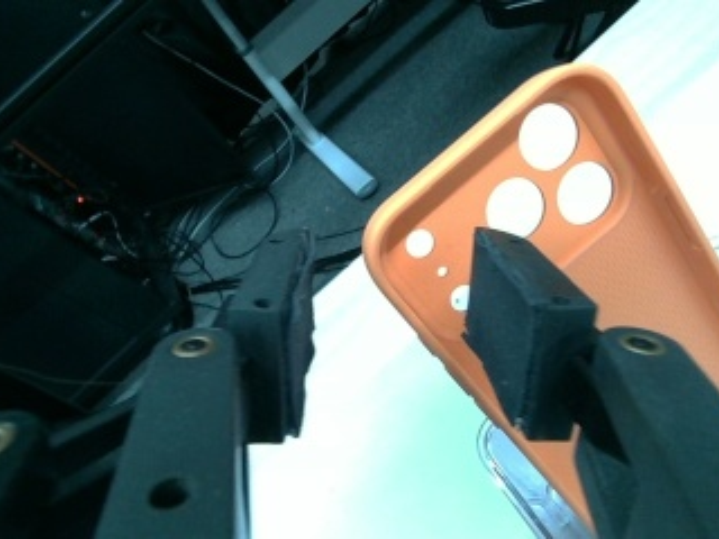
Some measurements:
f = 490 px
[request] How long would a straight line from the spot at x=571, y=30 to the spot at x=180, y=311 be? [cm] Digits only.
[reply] 130.6
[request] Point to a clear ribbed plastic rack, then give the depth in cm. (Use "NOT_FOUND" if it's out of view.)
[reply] NOT_FOUND
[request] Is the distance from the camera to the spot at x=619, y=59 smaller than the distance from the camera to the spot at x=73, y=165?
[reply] Yes.
